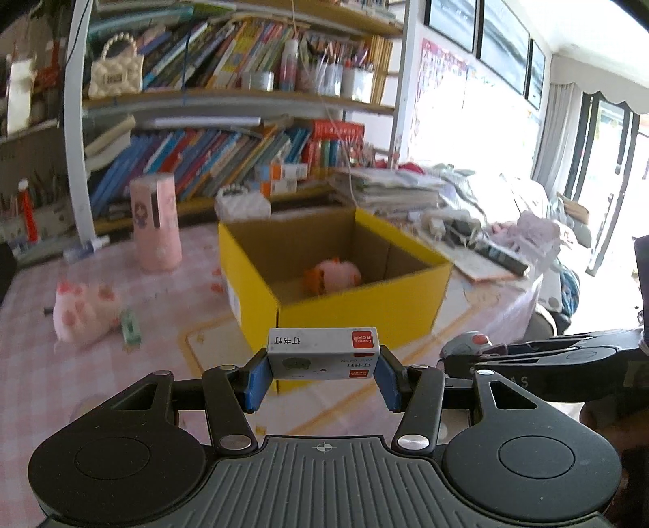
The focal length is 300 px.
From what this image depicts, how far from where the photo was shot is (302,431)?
0.277 m

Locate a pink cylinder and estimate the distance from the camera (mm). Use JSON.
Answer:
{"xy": [156, 221], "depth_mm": 444}

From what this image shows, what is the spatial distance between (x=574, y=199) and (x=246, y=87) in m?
4.026

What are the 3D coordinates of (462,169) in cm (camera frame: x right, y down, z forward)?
(86.8, -70.3, 170.4)

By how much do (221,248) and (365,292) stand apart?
0.232 metres

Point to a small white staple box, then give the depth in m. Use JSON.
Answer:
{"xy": [323, 352], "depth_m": 0.124}

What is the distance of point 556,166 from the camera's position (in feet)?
8.704

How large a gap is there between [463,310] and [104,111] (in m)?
0.912

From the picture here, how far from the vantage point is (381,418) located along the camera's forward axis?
0.999 feet

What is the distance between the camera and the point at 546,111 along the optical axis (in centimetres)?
240.7

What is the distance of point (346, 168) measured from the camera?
2.870 feet

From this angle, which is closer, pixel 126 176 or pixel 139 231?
pixel 139 231

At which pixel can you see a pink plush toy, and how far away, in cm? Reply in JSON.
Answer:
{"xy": [335, 277], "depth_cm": 46.0}

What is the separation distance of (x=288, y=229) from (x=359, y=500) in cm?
44.2

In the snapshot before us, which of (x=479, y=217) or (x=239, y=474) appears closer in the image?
(x=239, y=474)

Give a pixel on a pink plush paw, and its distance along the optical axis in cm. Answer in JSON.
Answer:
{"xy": [83, 311], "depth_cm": 29.3}

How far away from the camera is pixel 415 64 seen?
118.4 centimetres

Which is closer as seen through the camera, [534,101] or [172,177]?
[172,177]

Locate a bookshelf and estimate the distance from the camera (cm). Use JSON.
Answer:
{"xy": [227, 154], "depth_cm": 74.0}

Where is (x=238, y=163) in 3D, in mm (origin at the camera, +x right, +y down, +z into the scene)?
(-242, -322, 772)

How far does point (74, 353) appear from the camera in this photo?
29.7 cm

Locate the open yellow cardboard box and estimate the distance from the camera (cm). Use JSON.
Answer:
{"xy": [357, 303], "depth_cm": 29.7}

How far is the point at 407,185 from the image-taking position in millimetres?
748
